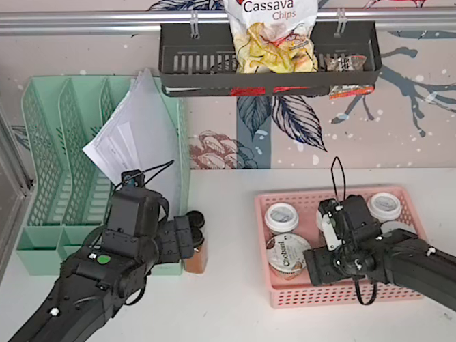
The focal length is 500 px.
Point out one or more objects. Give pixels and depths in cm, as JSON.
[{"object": "red Chuba cassava chips bag", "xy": [272, 35], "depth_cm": 87.0}]
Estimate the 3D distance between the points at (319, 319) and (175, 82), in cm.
53.6
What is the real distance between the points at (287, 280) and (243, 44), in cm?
47.1
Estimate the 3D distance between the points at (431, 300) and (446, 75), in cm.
65.7
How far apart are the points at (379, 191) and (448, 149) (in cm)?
28.1
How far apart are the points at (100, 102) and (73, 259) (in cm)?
51.4
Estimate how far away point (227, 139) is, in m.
1.21
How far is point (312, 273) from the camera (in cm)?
90.5
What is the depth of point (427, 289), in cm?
64.0
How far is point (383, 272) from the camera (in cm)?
70.9
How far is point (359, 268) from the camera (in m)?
0.73
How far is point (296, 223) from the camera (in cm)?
105.4
